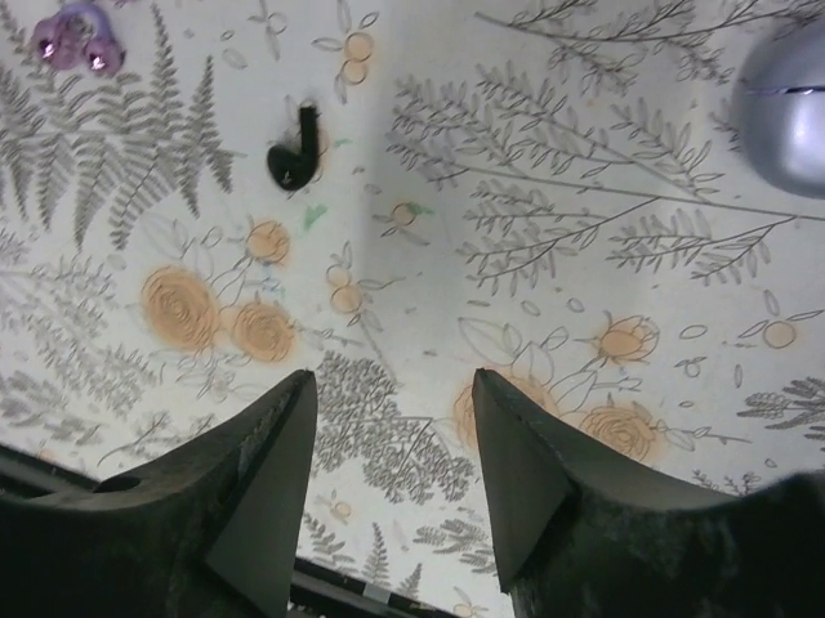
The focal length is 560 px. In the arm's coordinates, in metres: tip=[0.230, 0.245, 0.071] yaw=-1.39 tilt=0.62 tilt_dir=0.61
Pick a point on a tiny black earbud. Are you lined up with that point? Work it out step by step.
Tiny black earbud: at (290, 164)
Spot straight below the gripper: (447, 309)
Error right in the image: about -0.057 m
Error up in the image: about 0.054 m
Image right, in the arm's axes = (cos(yaw), sin(yaw)) = (cos(-1.39), sin(-1.39)) = (0.180, -0.984)
Image up, in the arm's axes = (-sin(yaw), cos(yaw)) = (0.984, 0.180)
Move = error right * image right + error up * image up = -0.057 * (0.180, -0.984) + 0.054 * (0.984, 0.180) = (0.043, 0.066) m
Goal = tip + move = (0.230, 0.245) + (0.043, 0.066) = (0.273, 0.311) m
Length of the move = sqrt(0.043^2 + 0.066^2) = 0.079 m
Lined up (within 0.02 m)? 0.079 >= 0.02, so no
